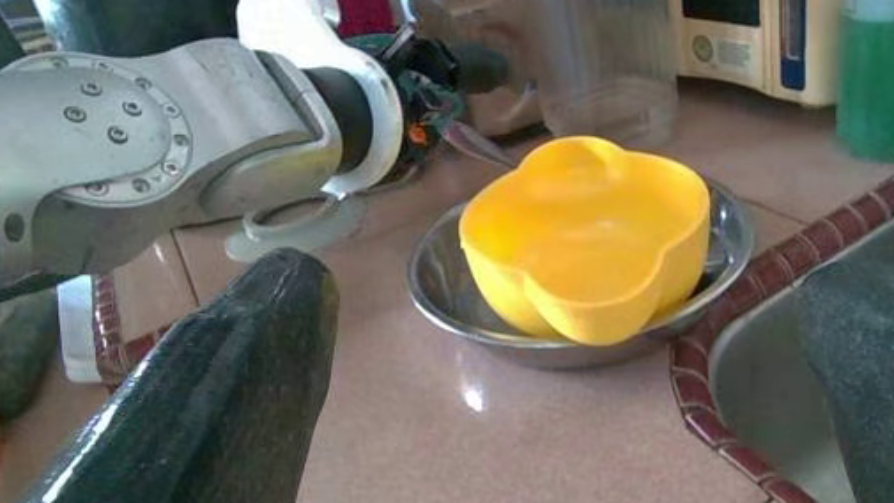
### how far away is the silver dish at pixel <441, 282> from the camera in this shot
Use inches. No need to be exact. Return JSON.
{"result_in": 14}

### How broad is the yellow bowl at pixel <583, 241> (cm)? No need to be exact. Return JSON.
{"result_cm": 11}

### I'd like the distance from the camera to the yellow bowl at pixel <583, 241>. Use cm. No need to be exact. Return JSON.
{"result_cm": 35}

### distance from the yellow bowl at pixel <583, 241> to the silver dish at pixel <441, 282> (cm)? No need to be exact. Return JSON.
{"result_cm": 7}

